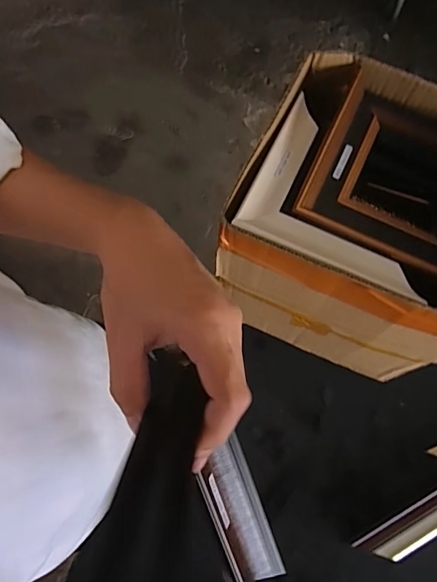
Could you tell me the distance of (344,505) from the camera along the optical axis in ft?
1.963

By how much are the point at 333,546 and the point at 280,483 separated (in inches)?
4.08

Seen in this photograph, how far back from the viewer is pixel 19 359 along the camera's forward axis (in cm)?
32.1

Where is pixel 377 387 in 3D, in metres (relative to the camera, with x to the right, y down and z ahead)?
(0.239, 0.146, 0.660)

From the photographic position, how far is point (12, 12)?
1.875m

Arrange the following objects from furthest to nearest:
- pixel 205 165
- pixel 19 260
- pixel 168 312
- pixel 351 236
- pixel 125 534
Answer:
pixel 205 165 > pixel 125 534 > pixel 19 260 > pixel 351 236 > pixel 168 312

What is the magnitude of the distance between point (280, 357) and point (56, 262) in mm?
349

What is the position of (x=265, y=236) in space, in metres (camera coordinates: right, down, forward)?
(0.045, -0.052, 0.431)

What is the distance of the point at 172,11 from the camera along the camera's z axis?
6.060 ft

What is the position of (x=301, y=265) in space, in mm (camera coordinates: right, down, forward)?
(83, -24, 440)

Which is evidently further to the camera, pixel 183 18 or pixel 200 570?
pixel 183 18

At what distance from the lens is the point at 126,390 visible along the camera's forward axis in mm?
247

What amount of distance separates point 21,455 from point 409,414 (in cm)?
53.9

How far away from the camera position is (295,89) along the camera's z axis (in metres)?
0.500

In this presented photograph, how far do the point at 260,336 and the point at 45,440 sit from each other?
1.286 ft

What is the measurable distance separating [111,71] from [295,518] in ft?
5.751

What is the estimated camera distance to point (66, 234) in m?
0.304

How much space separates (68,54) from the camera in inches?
72.07

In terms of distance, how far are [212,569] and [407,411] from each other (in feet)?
1.162

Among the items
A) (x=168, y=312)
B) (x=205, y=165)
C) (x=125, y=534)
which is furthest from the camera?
(x=205, y=165)

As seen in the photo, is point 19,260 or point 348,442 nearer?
point 19,260

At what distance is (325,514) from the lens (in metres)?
0.597

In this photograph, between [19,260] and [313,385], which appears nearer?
[19,260]
